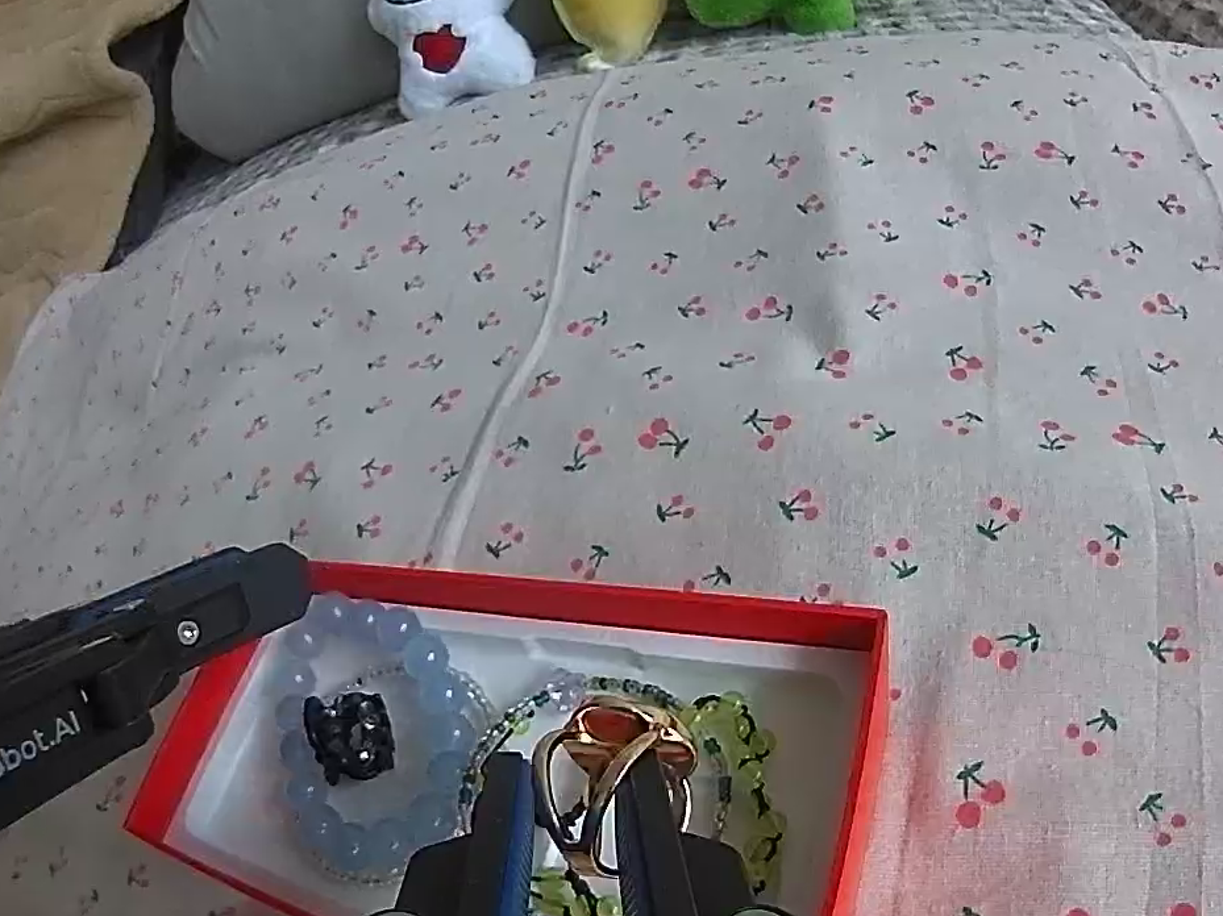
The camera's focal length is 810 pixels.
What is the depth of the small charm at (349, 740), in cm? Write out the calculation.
Physical span: about 2.2 cm
Edges: (342, 693), (355, 780)
Span in the image = sqrt((355 - 342)^2 + (780 - 693)^2) = 88 px
Distance from the camera = focal length * physical span / span in the image = 810 * 2.2 / 88 = 20.3 cm
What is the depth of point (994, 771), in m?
0.175
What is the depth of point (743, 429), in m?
0.251
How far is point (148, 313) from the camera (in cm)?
49.4
